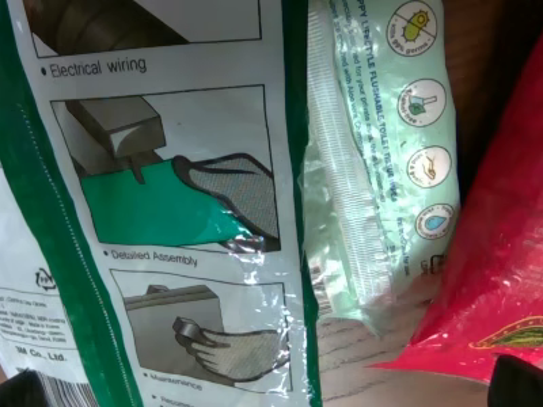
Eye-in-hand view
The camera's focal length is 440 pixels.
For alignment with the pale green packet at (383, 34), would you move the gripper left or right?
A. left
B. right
B.
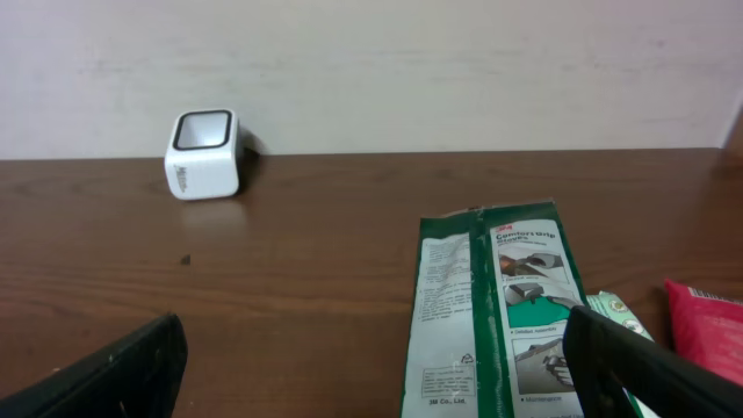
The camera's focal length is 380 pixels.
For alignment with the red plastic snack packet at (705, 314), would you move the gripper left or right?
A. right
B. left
A.
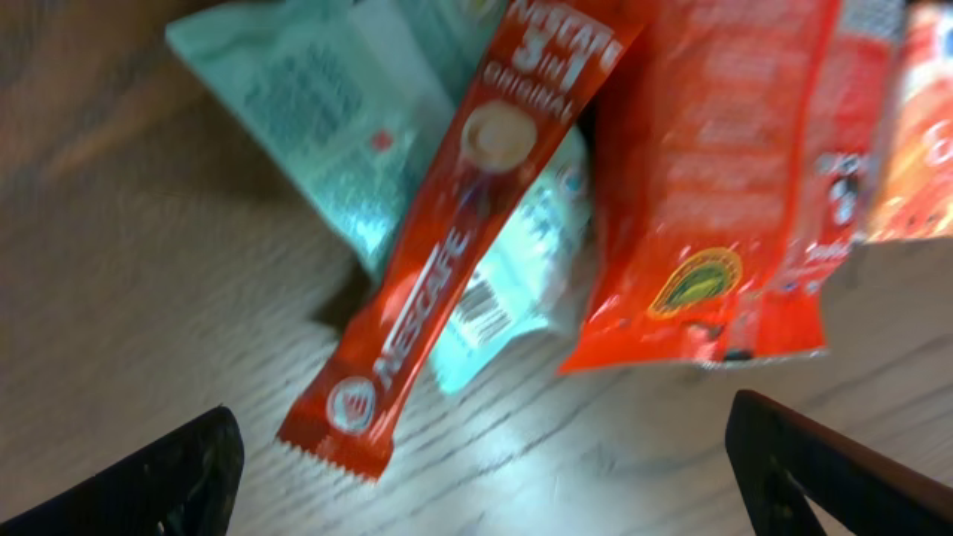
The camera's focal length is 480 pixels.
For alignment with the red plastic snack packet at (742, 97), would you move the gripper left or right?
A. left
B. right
B.
